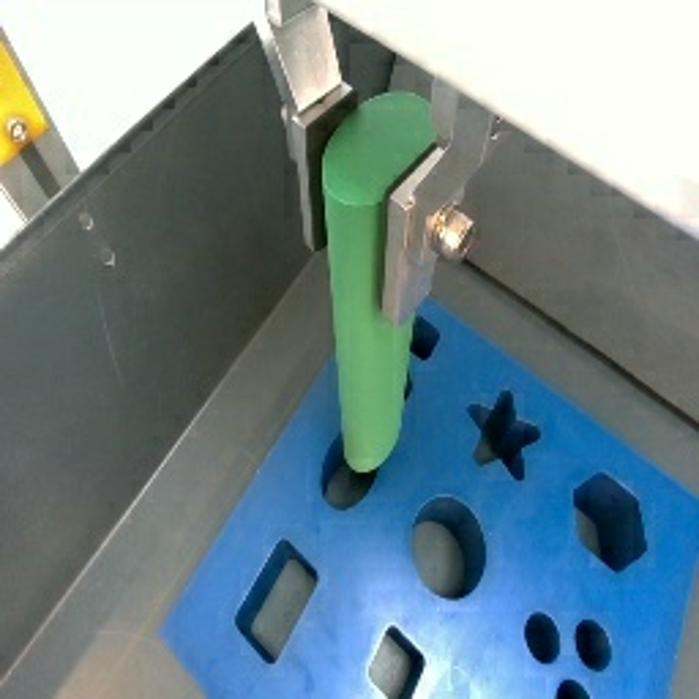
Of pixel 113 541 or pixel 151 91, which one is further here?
pixel 113 541

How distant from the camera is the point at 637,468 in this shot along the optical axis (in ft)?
0.862

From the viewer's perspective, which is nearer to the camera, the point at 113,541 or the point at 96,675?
the point at 96,675

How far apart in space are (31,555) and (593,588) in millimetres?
332

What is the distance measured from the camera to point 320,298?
0.372 meters

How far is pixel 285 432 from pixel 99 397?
11.7 cm

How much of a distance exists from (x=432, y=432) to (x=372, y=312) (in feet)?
0.479

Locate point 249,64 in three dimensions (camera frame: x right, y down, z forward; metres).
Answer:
(-0.060, -0.140, 0.277)

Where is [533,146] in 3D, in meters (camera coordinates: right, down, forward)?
(0.153, -0.121, 0.337)

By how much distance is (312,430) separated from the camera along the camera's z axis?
27.3 centimetres

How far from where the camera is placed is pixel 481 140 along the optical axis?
97mm

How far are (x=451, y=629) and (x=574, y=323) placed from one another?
220mm

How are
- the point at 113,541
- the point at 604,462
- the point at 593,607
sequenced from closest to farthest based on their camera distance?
the point at 593,607
the point at 604,462
the point at 113,541

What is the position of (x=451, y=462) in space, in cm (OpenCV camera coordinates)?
(6.8, 5.3, 26.5)

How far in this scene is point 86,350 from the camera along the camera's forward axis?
0.250 meters

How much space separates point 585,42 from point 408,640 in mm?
227

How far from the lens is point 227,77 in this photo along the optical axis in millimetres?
269

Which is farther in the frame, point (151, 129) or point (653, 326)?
point (653, 326)

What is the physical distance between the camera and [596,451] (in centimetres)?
26.7

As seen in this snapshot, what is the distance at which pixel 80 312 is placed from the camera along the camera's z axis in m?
0.242

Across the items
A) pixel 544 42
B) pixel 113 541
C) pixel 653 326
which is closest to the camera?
pixel 544 42

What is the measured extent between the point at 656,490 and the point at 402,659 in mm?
174

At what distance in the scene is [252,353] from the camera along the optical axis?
0.352 meters
